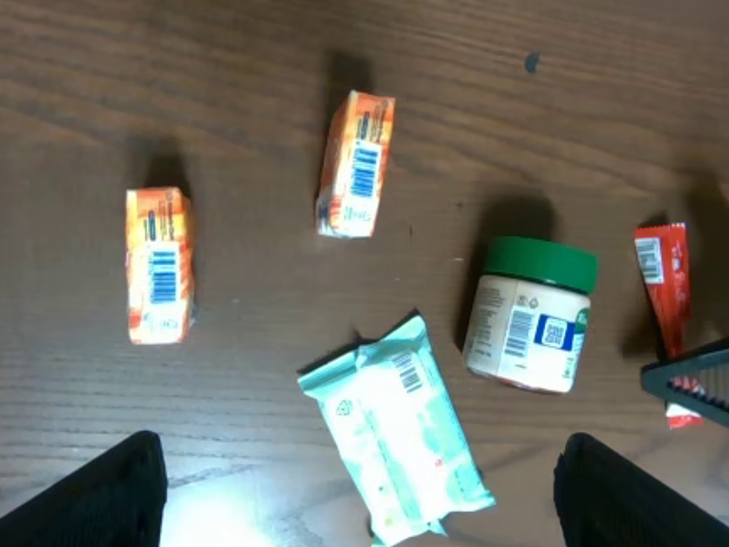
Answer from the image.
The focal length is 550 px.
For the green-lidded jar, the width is 0.063m.
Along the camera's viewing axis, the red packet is 0.392m out.
